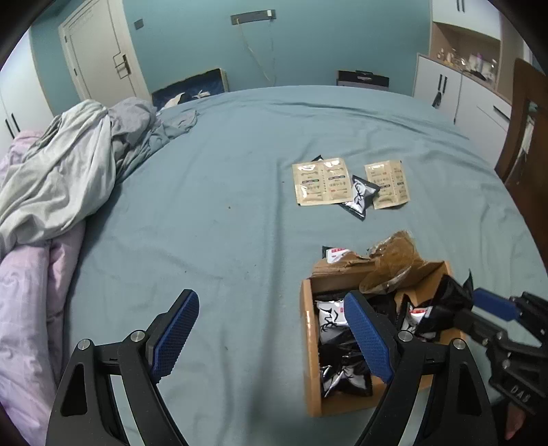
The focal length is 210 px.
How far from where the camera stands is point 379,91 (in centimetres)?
67.7

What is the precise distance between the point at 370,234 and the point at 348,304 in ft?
0.72

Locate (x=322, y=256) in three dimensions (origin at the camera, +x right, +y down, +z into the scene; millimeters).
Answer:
(69, 29, 281)

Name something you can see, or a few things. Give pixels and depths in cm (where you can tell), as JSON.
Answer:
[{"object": "open cardboard box", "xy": [310, 346], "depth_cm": 15.5}, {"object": "wooden chair", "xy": [524, 137]}]

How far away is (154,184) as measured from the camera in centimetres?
42.2

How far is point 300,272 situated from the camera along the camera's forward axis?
10.66 inches

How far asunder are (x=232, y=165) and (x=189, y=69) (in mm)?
1582

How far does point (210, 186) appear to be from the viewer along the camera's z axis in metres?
0.39

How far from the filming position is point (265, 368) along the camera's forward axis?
205 mm

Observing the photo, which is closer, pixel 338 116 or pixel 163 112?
pixel 338 116

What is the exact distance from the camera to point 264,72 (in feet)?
4.30

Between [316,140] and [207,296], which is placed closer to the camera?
[207,296]

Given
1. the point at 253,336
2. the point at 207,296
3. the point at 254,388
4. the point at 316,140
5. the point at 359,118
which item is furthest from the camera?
the point at 359,118

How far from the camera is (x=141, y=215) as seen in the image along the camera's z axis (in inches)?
14.49

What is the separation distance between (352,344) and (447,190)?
387 mm

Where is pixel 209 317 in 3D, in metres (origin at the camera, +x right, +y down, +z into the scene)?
(-0.079, 0.105, 0.245)

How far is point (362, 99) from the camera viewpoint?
604mm

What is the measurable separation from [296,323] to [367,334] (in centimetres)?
16.3
